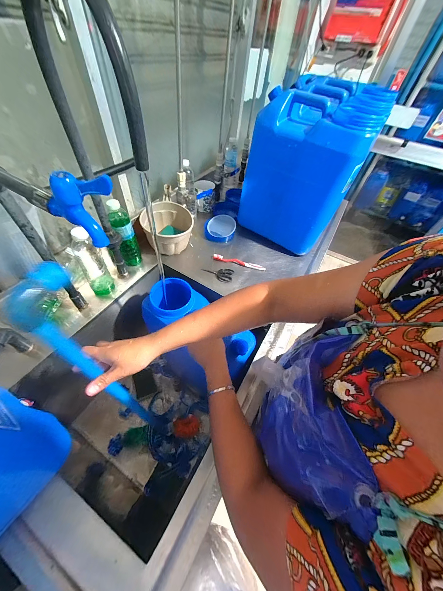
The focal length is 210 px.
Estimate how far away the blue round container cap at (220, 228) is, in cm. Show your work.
Opposite edges: (204, 228), (236, 228)
Real size across the view ≈ 12.6 cm
Size in pixels = 236 - 204 = 32 px
Depth = focal length · real size / size in pixels = 210 · 12.6 / 32 = 82.7 cm
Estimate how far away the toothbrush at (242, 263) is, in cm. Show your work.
Opposite edges: (212, 256), (265, 269)
Real size across the view ≈ 19.2 cm
Size in pixels = √((265 - 212)² + (269 - 256)²) = 55 px
Depth = focal length · real size / size in pixels = 210 · 19.2 / 55 = 73.3 cm
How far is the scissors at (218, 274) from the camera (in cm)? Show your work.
Opposite edges: (202, 270), (234, 271)
Real size across the view ≈ 10.7 cm
Size in pixels = √((234 - 202)² + (271 - 270)²) = 32 px
Depth = focal length · real size / size in pixels = 210 · 10.7 / 32 = 70.2 cm
